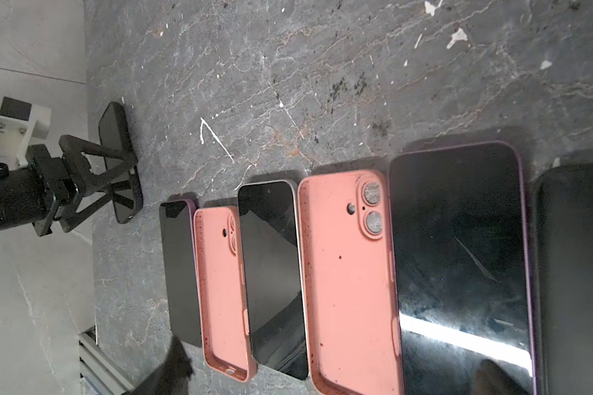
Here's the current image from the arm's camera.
Carrying the black phone at (269, 198) to the purple-edged phone at (455, 189) means a horizontal move to the right in the frame.
the on-screen vertical direction for getting the pink case at (349, 283) to the purple-edged phone at (455, 189) is up
To place the pink case at (349, 283) at the purple-edged phone at (455, 189), the robot would have to move it horizontally to the right in the image.
